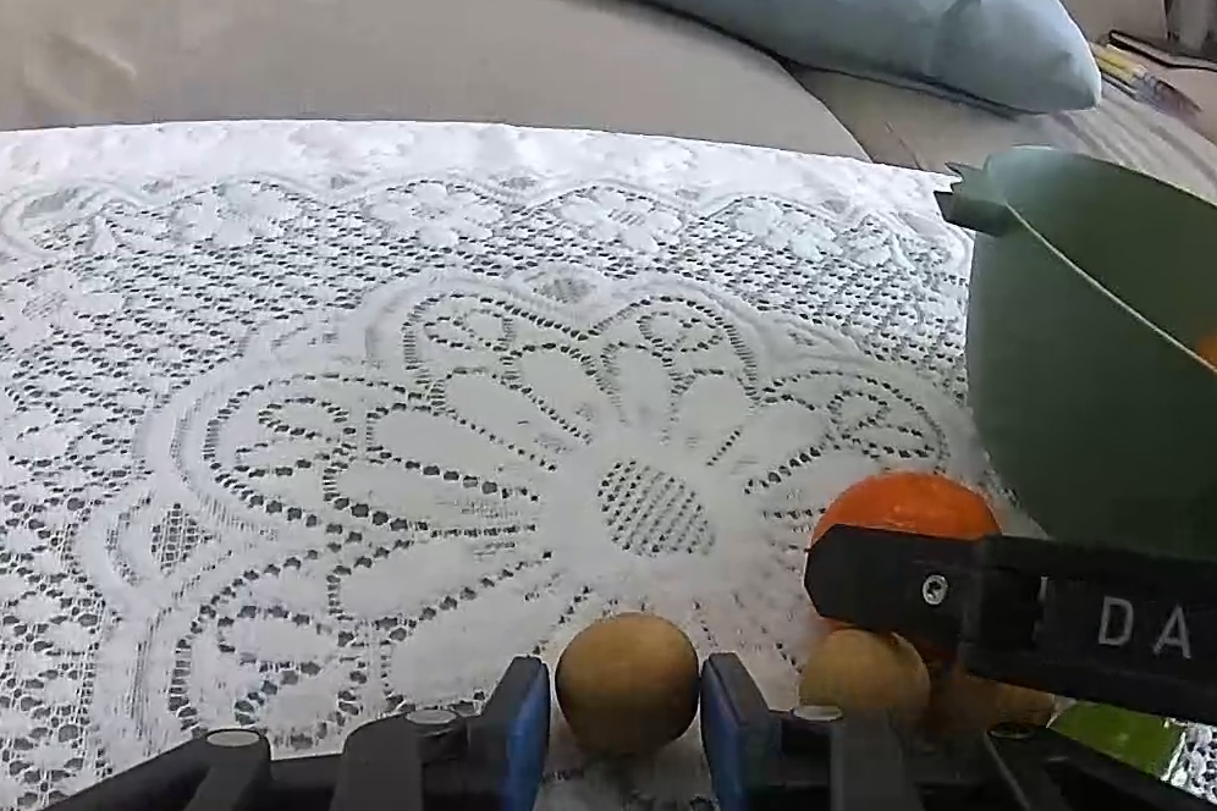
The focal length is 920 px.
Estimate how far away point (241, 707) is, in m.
0.158
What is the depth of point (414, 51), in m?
0.506
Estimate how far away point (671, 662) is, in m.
0.147
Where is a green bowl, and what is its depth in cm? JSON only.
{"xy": [1116, 435], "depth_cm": 19.3}
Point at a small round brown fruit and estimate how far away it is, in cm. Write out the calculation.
Pixel: (627, 678)
Opposite edges: (626, 613), (626, 756)
Apparent size = 756 − 613 = 143 px
True size ≈ 2.4 cm
Distance = focal length × true size ÷ apparent size = 920 × 2.4 ÷ 143 = 15.4 cm
